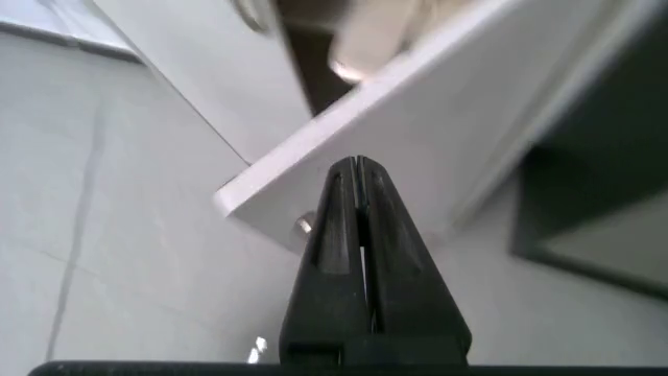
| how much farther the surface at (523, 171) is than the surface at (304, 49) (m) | 0.480 |
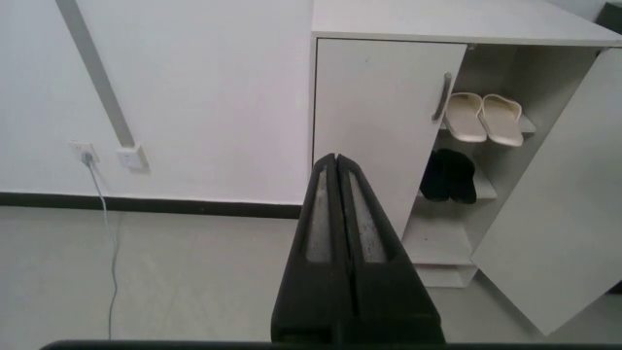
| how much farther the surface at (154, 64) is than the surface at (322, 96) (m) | 0.275 |
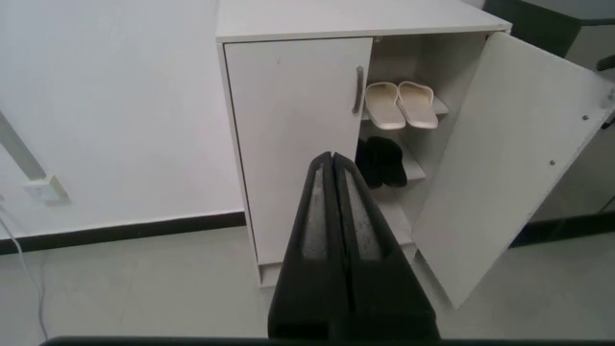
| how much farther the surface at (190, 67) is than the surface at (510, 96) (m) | 0.185 |
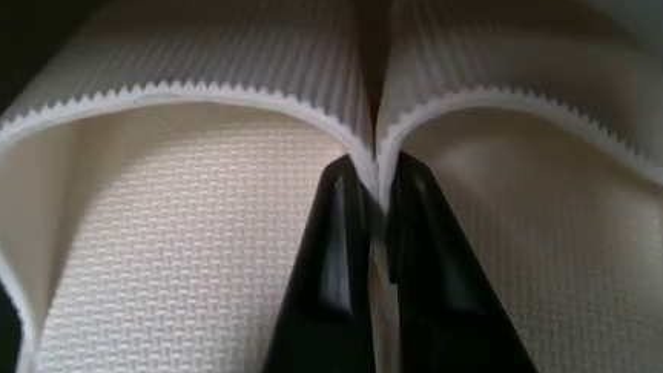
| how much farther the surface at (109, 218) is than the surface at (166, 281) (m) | 0.036 |
